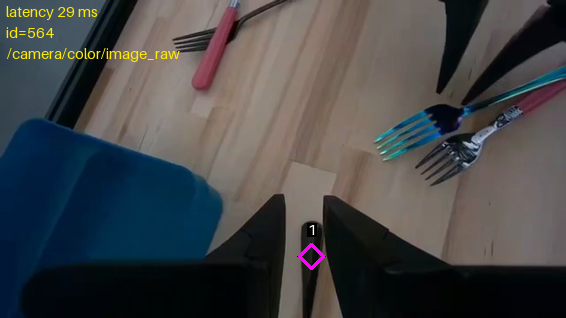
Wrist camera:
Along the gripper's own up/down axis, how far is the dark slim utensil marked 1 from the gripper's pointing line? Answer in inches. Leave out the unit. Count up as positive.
-3.8

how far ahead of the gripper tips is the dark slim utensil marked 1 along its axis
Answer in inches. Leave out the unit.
3.7

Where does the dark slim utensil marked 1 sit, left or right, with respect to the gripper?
right

